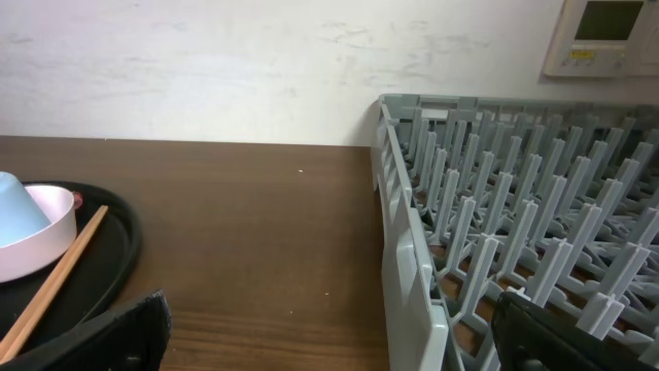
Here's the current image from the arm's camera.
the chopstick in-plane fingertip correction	left by 24 centimeters / down by 15 centimeters
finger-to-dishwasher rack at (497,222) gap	33 centimeters
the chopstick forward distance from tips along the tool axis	12 centimeters
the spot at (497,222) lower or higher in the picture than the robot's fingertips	higher
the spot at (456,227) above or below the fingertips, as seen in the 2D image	above
